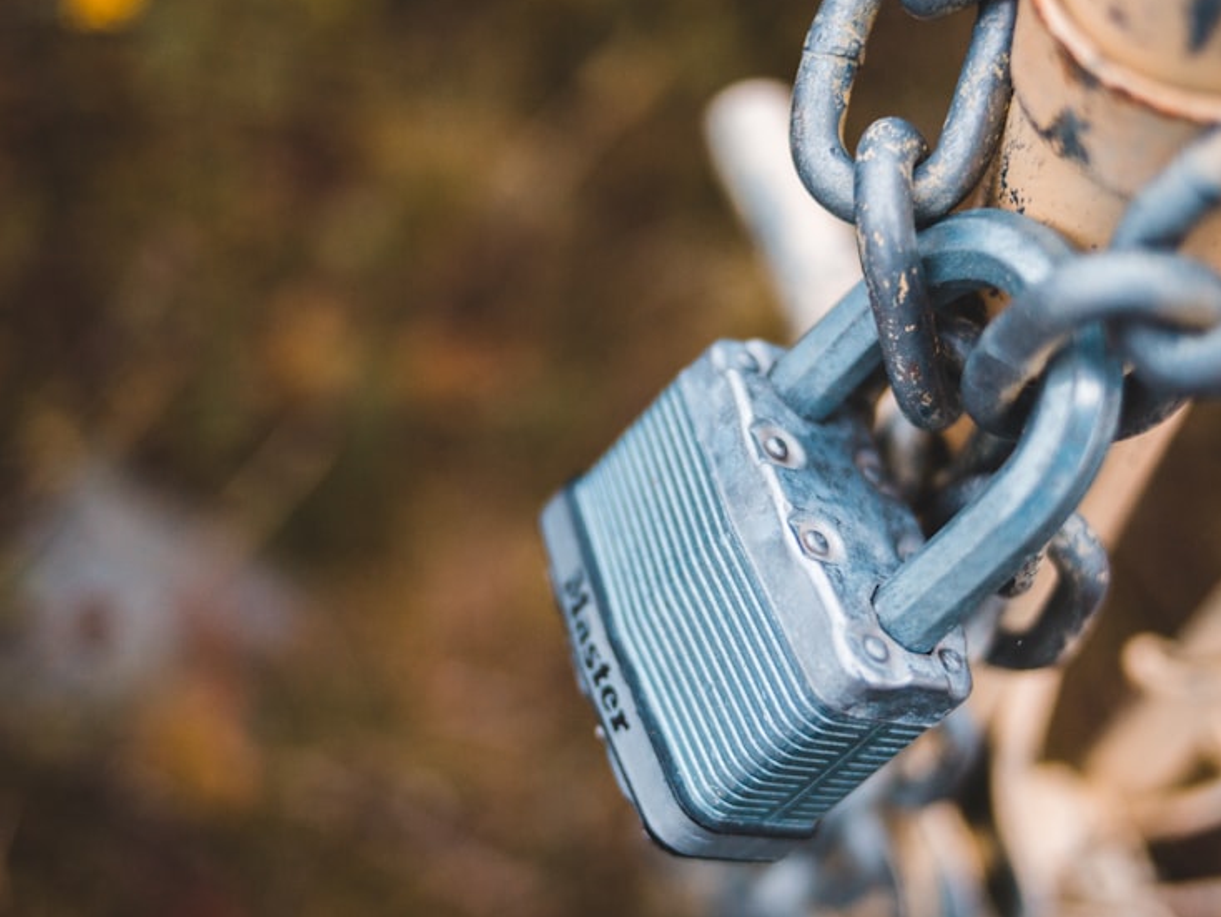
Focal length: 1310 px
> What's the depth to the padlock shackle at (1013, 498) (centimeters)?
The range from the camera to the padlock shackle at (1013, 498) is 13.7cm.
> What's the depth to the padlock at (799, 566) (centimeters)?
The distance from the camera to the padlock at (799, 566) is 15.2cm.
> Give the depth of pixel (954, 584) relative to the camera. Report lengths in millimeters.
The estimated depth of pixel (954, 584) from the camera is 146mm.
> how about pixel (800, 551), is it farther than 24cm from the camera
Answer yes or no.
No.
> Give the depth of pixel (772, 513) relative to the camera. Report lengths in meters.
Pixel (772, 513) lies at roughly 0.156m from the camera.
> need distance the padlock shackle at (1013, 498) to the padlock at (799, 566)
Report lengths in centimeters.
A straight line from the padlock shackle at (1013, 498) to the padlock at (799, 566) would be 2.7cm long.
